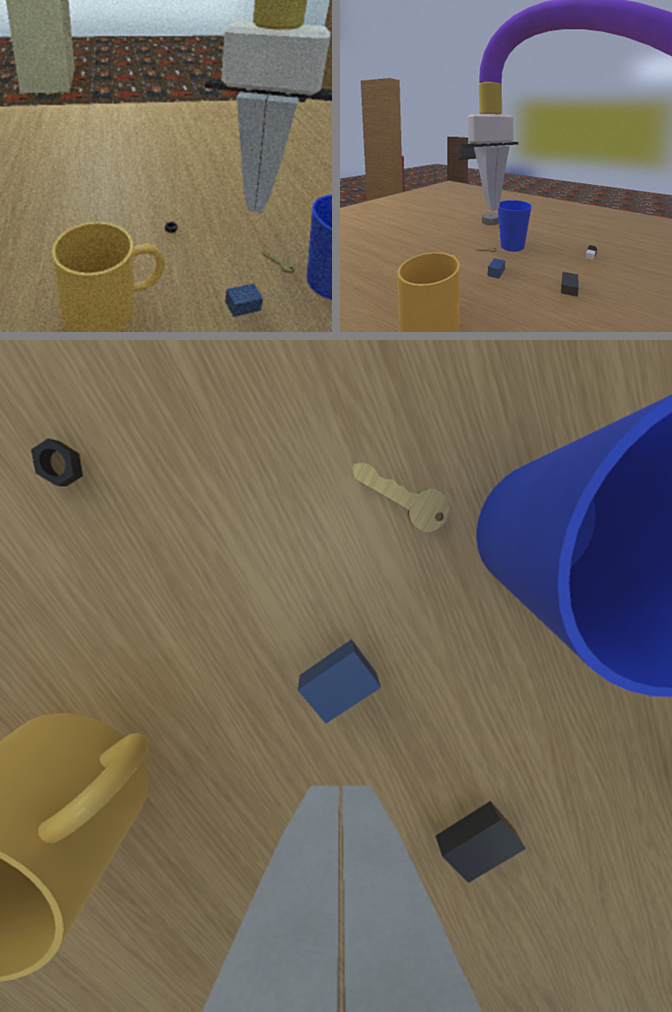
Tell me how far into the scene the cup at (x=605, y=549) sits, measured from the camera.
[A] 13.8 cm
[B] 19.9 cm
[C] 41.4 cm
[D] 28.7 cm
B

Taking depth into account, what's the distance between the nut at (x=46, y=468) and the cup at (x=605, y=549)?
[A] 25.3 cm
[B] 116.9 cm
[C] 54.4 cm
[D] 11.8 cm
A

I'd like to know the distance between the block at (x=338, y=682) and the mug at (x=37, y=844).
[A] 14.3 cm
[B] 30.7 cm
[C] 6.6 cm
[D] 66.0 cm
A

